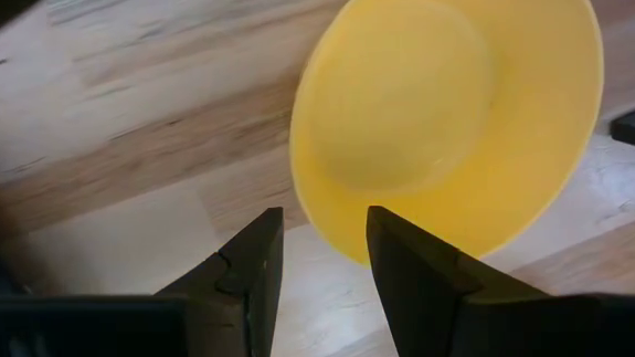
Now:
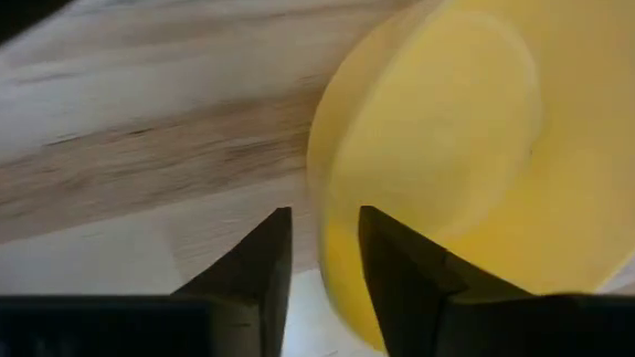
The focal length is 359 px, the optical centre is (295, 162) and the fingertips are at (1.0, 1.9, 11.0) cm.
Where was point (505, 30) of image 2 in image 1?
[438, 10]
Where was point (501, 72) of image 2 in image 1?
[443, 43]
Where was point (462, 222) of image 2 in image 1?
[433, 177]
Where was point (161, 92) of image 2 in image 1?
[185, 92]
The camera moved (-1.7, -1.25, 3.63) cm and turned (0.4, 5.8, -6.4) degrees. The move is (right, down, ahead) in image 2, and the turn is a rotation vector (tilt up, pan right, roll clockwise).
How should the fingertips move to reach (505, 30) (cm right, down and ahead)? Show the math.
Match in image 1: (438, 10)
Lens distortion: small
Corrected for the turn = (438, 10) rotated by (-0.4, -5.8, 6.4) degrees = (412, 33)
Disparity in x = 412 - 505 = -93 px
Pixels from centre = 412 - 295 = 117 px
Depth = (focal length * move right - pixels from centre * move ahead) / disparity = (359 * (-1.7) - 117 * 3.63) / (-93) = (-610.3 - 424.71) / (-93) = -1035.01 / (-93) = 11.1 cm
Right of the camera = (x - centre x) * depth / focal length = (505 - 295) * 11.1 / 359 = 6.5 cm
Down from the camera = (y - centre y) * depth / focal length = (30 - 162) * 11.1 / 359 = -4.1 cm
Offset = (right, down, depth) - fingertips = (6.5, -4.1, 11.1) - (1.0, 1.9, 11.0) = (5.5, -6.0, 0.1) cm
Would the fingertips close on that exact spot? no
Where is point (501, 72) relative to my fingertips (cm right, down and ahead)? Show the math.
Match in image 1: (443, 43)
Lens distortion: small
Corrected for the turn = (443, 43) rotated by (-0.4, -5.8, 6.4) degrees = (413, 65)
Disparity in x = 413 - 501 = -88 px
Pixels from centre = 413 - 295 = 118 px
Depth = (focal length * move right - pixels from centre * move ahead) / disparity = (359 * (-1.7) - 118 * 3.63) / (-88) = (-610.3 - 428.34) / (-88) = -1038.64 / (-88) = 11.8 cm
Right of the camera = (x - centre x) * depth / focal length = (501 - 295) * 11.8 / 359 = 6.8 cm
Down from the camera = (y - centre y) * depth / focal length = (72 - 162) * 11.8 / 359 = -3.0 cm
Offset = (right, down, depth) - fingertips = (6.8, -3.0, 11.8) - (1.0, 1.9, 11.0) = (5.8, -4.9, 0.8) cm
Would the fingertips close on that exact spot? no
